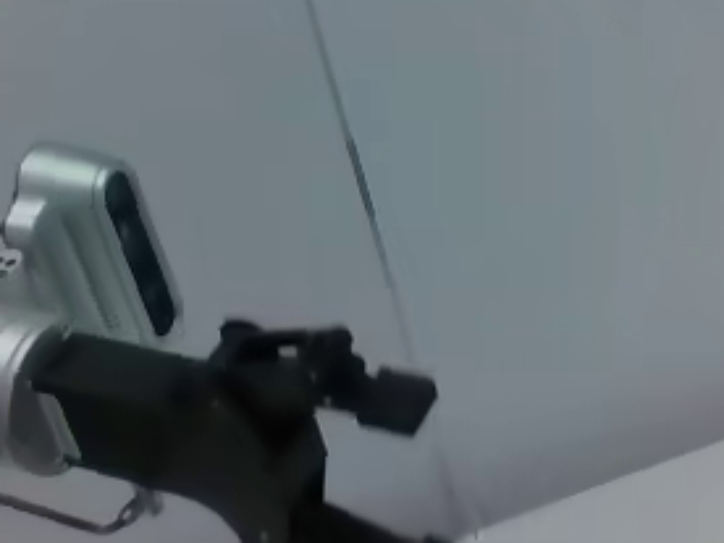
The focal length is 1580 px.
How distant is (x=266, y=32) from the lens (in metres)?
0.97

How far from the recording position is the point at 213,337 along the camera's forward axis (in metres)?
0.98

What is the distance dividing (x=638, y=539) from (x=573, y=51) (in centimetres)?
32.5

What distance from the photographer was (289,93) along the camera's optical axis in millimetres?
974

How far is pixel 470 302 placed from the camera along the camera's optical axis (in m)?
1.02

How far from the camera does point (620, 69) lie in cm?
102.6

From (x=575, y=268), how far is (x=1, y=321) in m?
0.52

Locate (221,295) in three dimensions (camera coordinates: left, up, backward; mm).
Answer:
(86, -15, -975)

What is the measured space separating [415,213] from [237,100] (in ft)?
0.44

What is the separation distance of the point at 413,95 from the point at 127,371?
0.47 meters

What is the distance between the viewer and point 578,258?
3.383 feet

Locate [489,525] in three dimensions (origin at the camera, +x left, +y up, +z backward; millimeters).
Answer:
(-81, -162, -1028)

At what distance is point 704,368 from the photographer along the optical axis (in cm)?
105.8

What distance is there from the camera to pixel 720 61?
3.418 ft

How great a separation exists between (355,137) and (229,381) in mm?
451

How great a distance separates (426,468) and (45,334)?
473 millimetres

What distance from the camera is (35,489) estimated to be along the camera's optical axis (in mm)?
945

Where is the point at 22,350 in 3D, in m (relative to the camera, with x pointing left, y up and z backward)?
(0.124, -0.029, -0.579)
